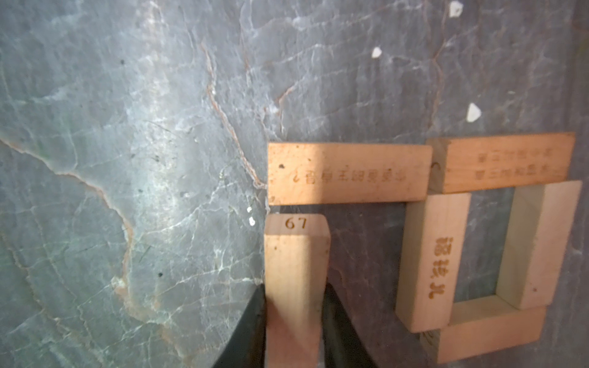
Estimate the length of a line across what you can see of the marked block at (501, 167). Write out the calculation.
Physical size ≈ 2.5 cm
Opposite edges: (500, 136), (502, 187)
Apparent size = √((502 - 500)² + (187 - 136)²) = 51 px
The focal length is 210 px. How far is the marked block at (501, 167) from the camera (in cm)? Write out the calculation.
Distance from the camera = focal length × physical size / apparent size = 210 × 2.5 / 51 = 10.3 cm
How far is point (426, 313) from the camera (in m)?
0.115
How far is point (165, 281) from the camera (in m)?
0.102
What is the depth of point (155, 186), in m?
0.094
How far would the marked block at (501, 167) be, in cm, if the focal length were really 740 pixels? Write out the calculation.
Distance from the camera = focal length × physical size / apparent size = 740 × 2.5 / 51 = 36.3 cm
